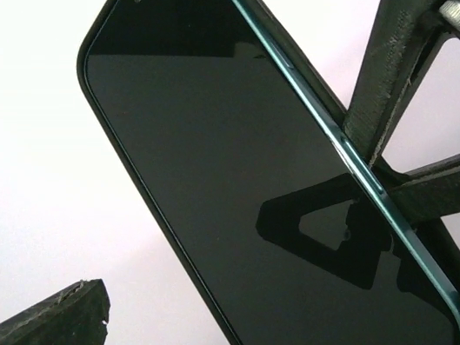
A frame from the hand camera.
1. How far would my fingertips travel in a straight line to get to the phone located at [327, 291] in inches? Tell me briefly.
Something like 0.8 inches.
